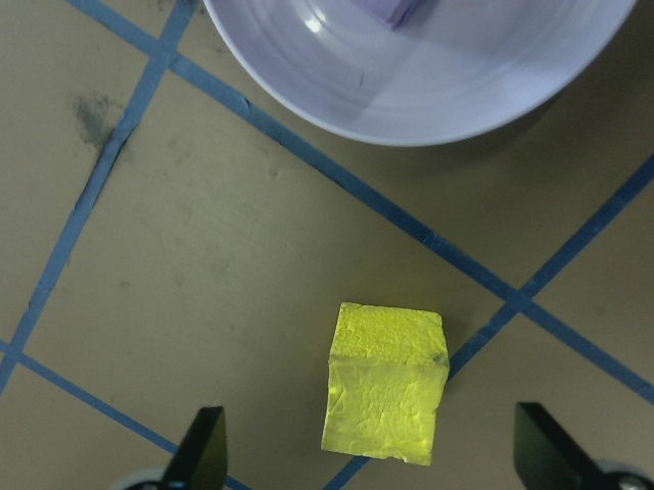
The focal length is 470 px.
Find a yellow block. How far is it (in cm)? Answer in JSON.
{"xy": [389, 364], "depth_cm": 23.1}
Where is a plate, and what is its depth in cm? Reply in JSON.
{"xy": [468, 65], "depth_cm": 23.0}
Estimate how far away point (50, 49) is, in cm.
25.4
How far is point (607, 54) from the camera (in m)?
0.23
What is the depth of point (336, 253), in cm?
27.7
